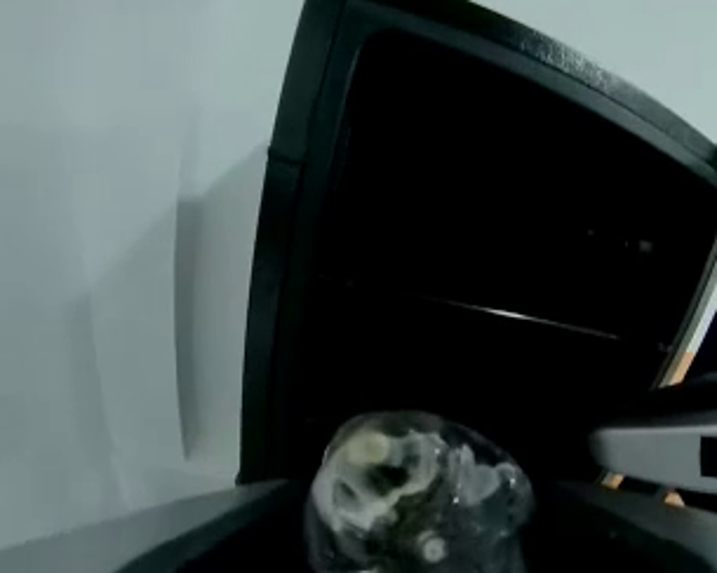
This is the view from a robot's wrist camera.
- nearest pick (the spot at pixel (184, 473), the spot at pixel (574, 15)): The spot at pixel (574, 15).
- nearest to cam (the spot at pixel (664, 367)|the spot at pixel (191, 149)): The spot at pixel (664, 367).
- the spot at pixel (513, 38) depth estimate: 169 mm.
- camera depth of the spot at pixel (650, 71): 466 mm.
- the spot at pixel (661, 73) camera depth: 465 mm.
